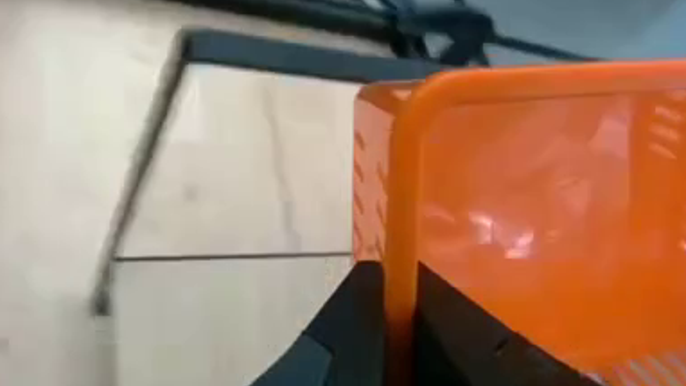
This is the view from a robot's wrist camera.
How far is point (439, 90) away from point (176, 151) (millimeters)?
262 millimetres

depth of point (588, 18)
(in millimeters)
2588 millimetres

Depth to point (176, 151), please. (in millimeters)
320 millimetres

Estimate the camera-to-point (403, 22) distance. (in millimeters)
443 millimetres

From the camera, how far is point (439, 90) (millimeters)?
81 millimetres

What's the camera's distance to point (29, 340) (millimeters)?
241 millimetres

